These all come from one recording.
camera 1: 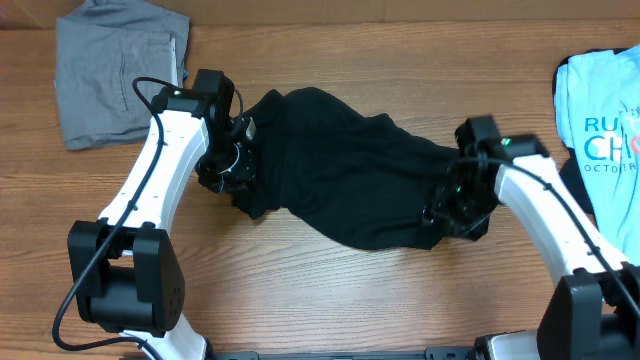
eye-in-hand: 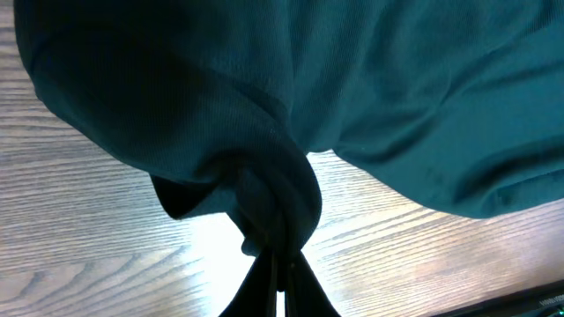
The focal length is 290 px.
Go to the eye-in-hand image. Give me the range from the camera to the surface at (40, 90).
About 13.6 cm
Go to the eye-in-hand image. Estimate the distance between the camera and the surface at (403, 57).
About 17.8 cm
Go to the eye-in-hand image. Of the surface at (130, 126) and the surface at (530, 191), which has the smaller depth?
The surface at (130, 126)
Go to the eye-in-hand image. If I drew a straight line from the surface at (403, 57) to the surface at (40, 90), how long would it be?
About 19.8 cm
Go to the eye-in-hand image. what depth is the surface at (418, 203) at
About 25.0 cm
